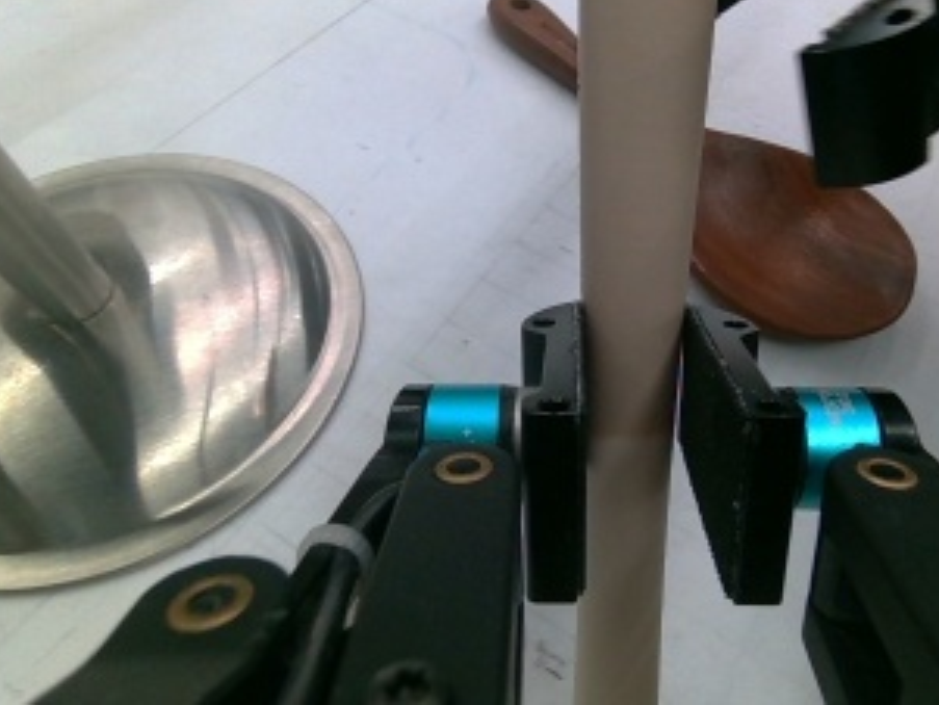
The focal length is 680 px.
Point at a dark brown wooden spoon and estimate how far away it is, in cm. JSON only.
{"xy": [803, 257], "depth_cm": 22.7}
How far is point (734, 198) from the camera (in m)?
0.237
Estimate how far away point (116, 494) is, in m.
0.174
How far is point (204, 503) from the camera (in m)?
0.176
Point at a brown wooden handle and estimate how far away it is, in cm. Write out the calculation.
Location: (531, 29)
Opposite edges: (520, 56), (556, 20)
Apparent span = √((556 − 520)² + (56 − 20)²) = 51 px
Real span ≈ 2.1 cm
Depth = focal length × real span / apparent span = 680 × 2.1 / 51 = 28.0 cm
